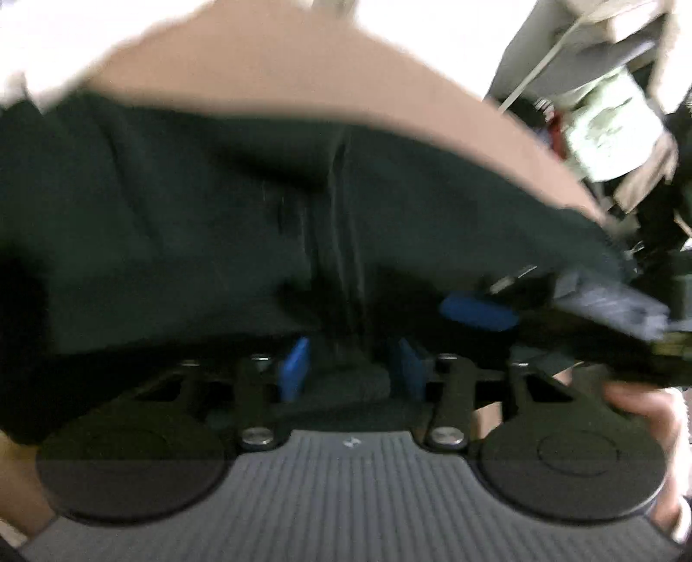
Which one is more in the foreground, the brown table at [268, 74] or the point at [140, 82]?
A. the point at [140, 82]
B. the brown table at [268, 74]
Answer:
A
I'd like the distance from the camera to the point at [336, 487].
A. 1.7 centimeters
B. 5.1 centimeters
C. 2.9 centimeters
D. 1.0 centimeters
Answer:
B
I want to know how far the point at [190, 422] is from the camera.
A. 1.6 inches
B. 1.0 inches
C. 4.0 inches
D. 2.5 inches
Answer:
D
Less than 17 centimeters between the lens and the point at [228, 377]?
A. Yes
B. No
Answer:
A
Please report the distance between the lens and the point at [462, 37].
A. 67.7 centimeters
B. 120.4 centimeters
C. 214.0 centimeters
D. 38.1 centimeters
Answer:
A
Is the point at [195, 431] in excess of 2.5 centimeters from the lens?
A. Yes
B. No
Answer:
A
